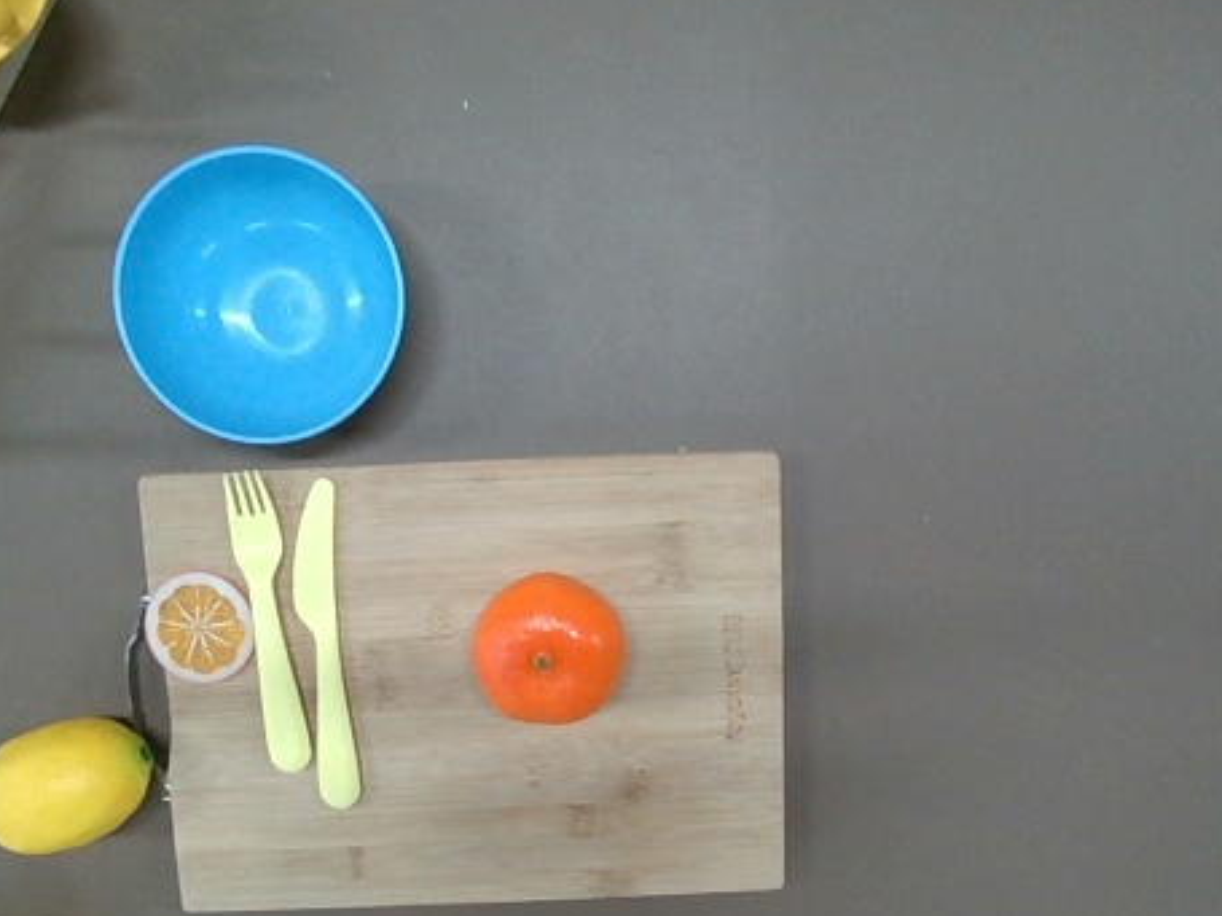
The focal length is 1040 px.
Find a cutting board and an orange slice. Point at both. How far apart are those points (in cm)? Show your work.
Cutting board: at (651, 796), depth ~ 55.8 cm
Orange slice: at (197, 613), depth ~ 53.7 cm
Offset across the image ~ 25.5 cm
Depth offset = 55.8 - 53.7 = 2.1 cm
Distance = sqrt(offset across the image**2 + depth offset**2) = sqrt(25.5**2 + 2.1**2) = 25.6 cm
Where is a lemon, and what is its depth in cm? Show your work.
Location: (60, 783)
Edge pixels: (48, 727), (83, 843)
Span in pixels = sqrt((83 - 48)**2 + (843 - 727)**2) = 121 px
Real span ~ 6.1 cm
Depth = focal length * real span / span in pixels = 1040 * 6.1 / 121 = 52.4 cm
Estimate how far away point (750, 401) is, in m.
0.542
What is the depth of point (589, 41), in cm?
51.7
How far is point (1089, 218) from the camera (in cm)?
53.2
